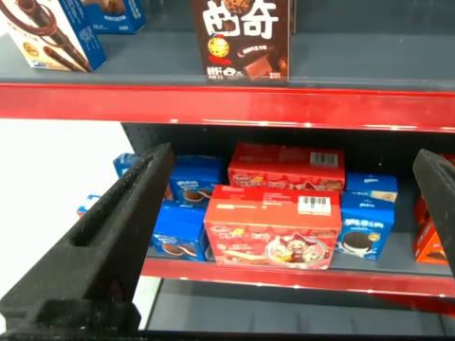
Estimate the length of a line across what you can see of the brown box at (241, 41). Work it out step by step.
Actual span ≈ 9.0 cm
Edges: (198, 41), (289, 41)
Span in pixels = 289 - 198 = 91 px
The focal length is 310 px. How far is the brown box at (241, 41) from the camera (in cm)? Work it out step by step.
Distance = focal length * actual span / span in pixels = 310 * 9.0 / 91 = 30.7 cm
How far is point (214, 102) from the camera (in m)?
0.340
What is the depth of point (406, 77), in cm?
33.1
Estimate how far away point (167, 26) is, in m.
0.454
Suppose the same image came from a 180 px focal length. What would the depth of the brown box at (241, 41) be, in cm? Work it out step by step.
Distance = focal length * actual span / span in pixels = 180 * 9.0 / 91 = 17.8 cm
